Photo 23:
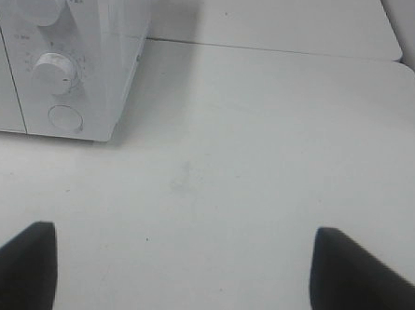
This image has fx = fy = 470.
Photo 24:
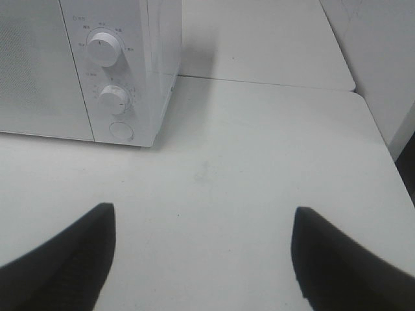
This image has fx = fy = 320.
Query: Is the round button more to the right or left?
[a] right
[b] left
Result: b
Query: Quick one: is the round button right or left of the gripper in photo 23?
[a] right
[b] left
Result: b
